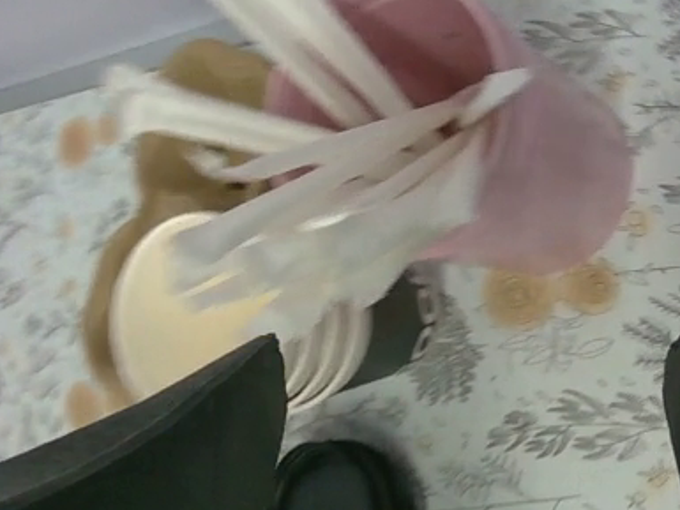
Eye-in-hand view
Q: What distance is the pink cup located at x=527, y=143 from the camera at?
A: I'd say 25.3 cm.
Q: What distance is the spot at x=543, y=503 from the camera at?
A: I'd say 39.0 cm.
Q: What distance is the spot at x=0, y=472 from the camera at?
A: I'd say 9.4 cm.
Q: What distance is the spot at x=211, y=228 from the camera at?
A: I'd say 22.9 cm.
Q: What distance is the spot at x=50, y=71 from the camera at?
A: I'd say 65.8 cm.
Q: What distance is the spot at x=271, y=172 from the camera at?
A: I'd say 28.7 cm.
